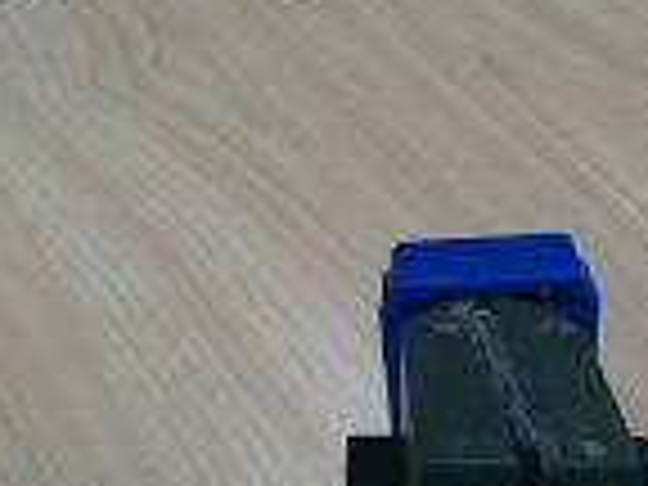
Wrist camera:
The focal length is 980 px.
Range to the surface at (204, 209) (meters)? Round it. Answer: 0.33 m.
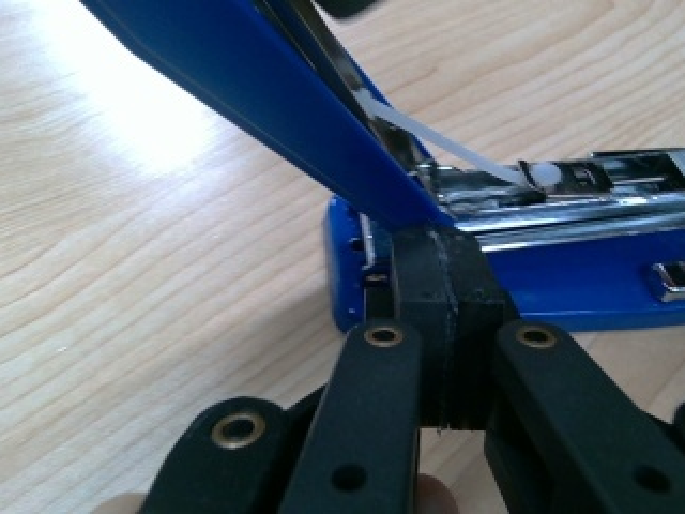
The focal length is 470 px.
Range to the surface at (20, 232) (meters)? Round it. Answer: 0.14 m.
